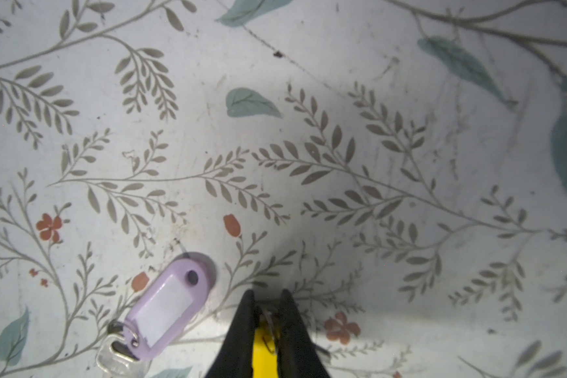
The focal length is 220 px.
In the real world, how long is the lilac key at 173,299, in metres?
Approximately 0.052 m.
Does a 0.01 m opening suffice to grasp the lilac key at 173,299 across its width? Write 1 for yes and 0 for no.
0
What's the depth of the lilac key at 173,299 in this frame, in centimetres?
Approximately 9.5 cm.
